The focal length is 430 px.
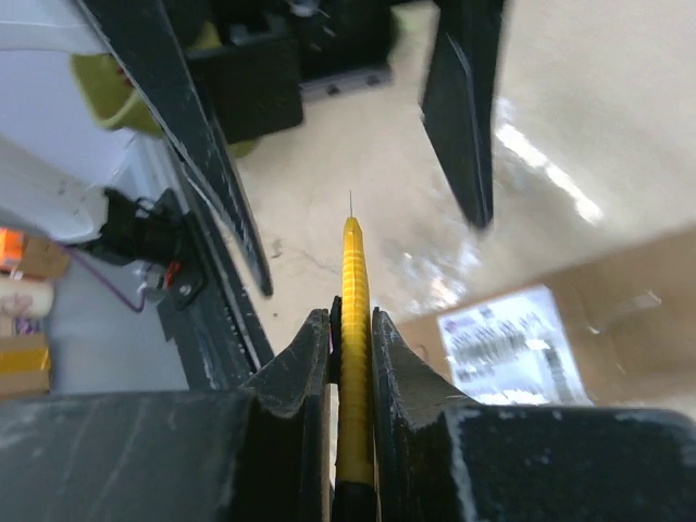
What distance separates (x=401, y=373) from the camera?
0.291 ft

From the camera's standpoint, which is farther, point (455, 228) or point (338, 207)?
point (338, 207)

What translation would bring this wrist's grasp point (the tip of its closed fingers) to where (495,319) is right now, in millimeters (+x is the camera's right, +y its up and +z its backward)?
(90, -15, -123)

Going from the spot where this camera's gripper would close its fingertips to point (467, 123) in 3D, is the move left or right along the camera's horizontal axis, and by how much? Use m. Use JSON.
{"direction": "right", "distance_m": 0.043}

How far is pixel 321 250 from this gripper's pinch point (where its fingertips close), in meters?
0.323

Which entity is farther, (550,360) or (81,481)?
(550,360)

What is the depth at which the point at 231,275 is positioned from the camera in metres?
0.556

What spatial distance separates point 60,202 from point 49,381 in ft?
1.746

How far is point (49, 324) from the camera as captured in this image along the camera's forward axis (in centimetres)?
87.8

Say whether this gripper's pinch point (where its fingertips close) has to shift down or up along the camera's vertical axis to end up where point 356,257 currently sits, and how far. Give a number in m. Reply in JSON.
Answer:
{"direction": "up", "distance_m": 0.022}

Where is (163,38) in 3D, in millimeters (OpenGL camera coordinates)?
(-57, 68, -126)

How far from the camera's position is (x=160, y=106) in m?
0.134

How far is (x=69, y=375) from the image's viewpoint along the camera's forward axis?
782mm

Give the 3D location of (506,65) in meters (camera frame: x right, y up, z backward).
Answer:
(0.131, 0.177, -0.371)

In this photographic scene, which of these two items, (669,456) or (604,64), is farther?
(604,64)

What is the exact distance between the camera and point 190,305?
585 millimetres

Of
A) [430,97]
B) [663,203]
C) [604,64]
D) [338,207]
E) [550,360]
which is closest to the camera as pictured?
[430,97]

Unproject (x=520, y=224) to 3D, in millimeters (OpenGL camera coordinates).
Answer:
(132, 35, -343)

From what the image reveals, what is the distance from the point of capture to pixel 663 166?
290 mm

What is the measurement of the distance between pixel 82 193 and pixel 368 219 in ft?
1.069

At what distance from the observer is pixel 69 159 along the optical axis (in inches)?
29.57

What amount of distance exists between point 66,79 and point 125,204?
0.944 ft

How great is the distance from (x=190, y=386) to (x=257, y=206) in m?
0.251

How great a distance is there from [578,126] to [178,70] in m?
0.304

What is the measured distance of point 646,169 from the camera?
0.296m

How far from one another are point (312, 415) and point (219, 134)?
11.0cm

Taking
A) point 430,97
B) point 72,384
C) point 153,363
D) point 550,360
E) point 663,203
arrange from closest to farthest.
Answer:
point 430,97
point 550,360
point 663,203
point 153,363
point 72,384
